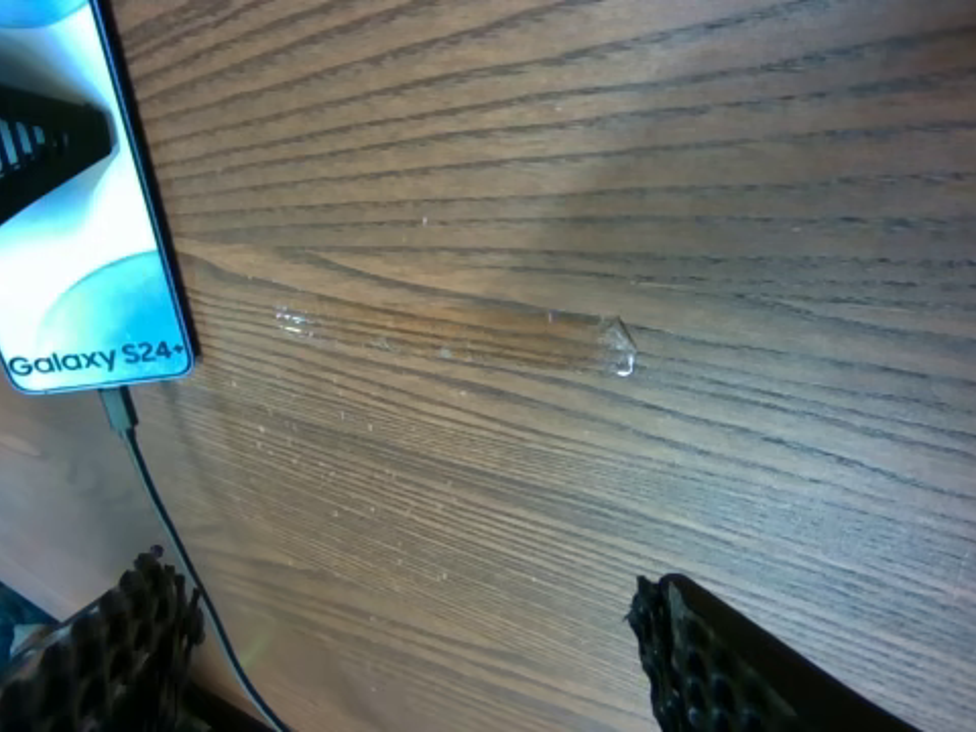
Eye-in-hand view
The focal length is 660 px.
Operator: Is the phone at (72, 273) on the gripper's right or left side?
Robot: left
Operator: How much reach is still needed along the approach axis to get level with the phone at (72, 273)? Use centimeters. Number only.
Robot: 18.5
